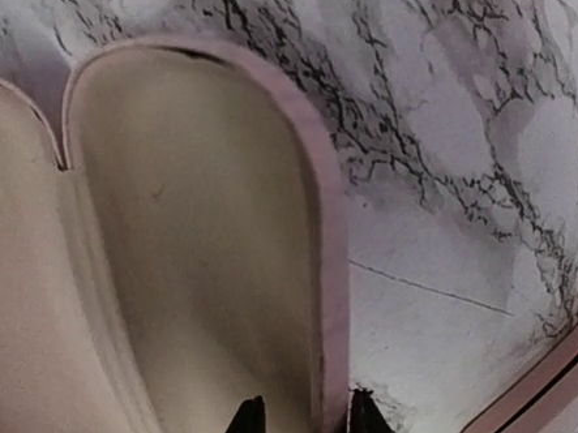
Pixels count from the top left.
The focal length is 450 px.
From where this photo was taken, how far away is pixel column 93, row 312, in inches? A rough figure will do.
4 inches

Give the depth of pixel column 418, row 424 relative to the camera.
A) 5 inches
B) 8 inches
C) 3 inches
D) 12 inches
B

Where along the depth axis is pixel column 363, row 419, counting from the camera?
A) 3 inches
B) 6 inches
A

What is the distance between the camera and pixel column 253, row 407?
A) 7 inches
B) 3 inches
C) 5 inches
B

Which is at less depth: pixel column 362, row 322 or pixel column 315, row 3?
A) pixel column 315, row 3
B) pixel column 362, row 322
A

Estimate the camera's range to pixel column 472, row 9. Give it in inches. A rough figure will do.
5 inches

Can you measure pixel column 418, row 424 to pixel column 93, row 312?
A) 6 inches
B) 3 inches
A

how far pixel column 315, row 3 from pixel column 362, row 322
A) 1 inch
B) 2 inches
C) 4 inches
C

